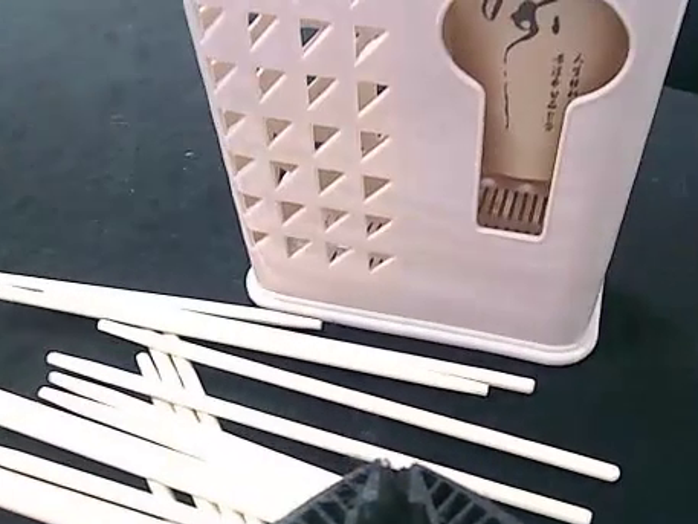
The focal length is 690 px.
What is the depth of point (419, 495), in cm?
12.1
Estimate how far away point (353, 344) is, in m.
0.258
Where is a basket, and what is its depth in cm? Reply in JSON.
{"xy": [423, 152], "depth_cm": 22.1}
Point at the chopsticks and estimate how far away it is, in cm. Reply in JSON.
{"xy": [277, 375], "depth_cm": 24.3}
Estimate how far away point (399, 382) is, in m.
0.243
